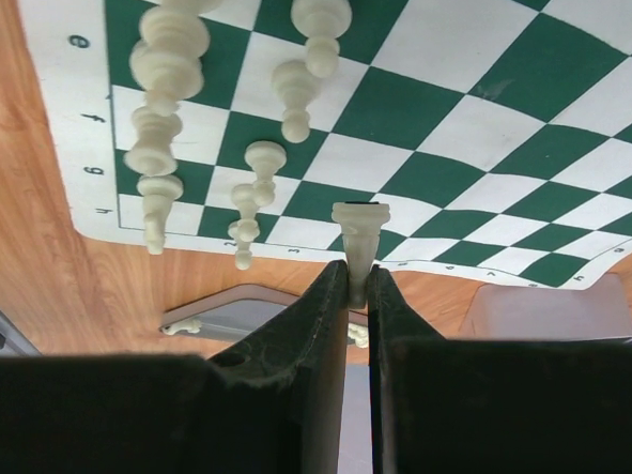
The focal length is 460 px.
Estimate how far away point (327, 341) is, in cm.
10.1
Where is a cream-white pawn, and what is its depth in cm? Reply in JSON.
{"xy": [158, 187], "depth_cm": 19.1}
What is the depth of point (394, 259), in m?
0.29
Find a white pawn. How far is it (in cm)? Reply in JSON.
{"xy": [322, 11], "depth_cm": 12.0}
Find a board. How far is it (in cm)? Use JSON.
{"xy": [565, 104], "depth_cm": 16.8}
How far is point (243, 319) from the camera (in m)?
0.39
